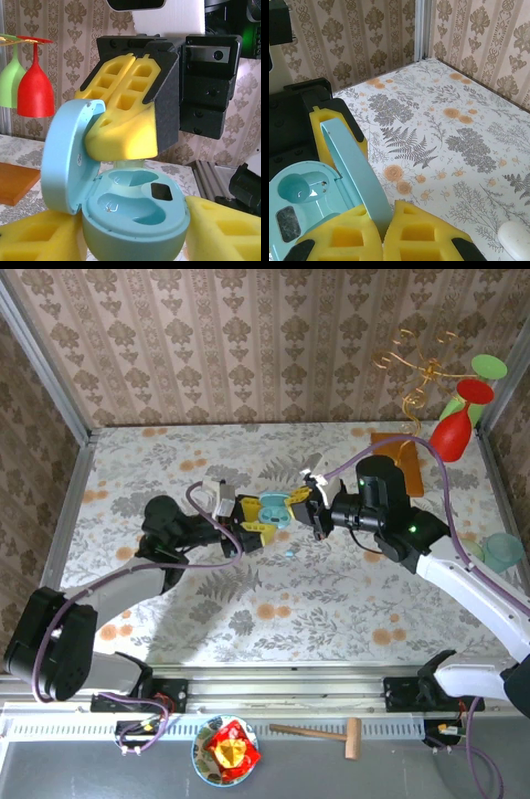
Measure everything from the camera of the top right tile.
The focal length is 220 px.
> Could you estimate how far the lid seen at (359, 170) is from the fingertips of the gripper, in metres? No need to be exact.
0.03 m.
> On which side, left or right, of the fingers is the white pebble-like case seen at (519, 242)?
Right.
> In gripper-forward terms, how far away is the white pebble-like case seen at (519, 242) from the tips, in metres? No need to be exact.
0.14 m.
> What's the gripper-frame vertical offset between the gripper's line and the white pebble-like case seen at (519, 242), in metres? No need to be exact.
Down by 0.21 m.
